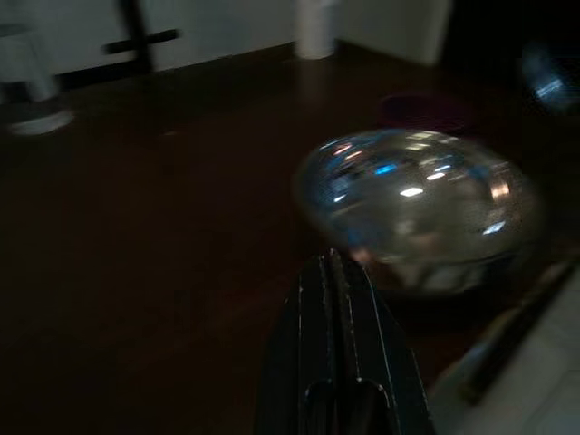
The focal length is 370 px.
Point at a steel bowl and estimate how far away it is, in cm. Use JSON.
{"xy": [408, 177], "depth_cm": 29.9}
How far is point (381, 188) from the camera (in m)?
0.280
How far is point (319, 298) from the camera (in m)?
0.085
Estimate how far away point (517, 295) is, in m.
0.260
